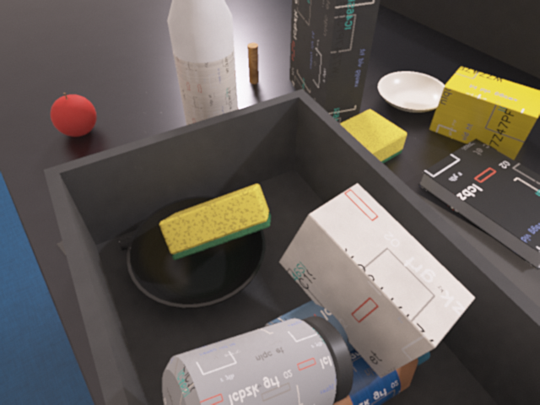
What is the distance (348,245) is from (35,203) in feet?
1.44

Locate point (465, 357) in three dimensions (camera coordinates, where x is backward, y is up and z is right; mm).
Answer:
(-394, -145, 183)

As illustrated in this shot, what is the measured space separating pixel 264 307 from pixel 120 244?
7.18 inches

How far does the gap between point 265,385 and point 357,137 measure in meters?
0.41

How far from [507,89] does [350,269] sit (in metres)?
0.44

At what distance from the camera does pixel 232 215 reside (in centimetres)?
41.1

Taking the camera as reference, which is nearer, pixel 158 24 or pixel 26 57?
pixel 26 57

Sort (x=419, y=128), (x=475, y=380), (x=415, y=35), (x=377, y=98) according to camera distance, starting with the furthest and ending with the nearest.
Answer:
(x=415, y=35), (x=377, y=98), (x=419, y=128), (x=475, y=380)

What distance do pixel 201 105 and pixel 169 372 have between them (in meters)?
0.37

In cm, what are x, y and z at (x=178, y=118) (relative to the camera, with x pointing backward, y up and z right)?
(-67.7, 13.5, -14.7)

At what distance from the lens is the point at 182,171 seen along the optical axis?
1.608 ft

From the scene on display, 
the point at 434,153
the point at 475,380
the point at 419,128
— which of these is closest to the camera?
the point at 475,380

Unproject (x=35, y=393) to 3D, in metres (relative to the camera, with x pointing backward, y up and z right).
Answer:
(-1.299, -0.590, -0.722)

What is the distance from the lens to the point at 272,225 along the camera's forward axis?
519 mm

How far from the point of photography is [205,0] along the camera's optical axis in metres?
0.46

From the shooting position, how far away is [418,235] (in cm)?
39.2

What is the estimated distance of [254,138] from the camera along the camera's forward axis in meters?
0.51

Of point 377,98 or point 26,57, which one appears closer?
point 377,98

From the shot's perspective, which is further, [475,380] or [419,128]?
[419,128]

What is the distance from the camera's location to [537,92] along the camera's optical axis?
23.12 inches

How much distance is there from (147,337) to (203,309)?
6.1 cm

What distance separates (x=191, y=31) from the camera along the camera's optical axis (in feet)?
1.55

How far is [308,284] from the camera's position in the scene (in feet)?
1.18
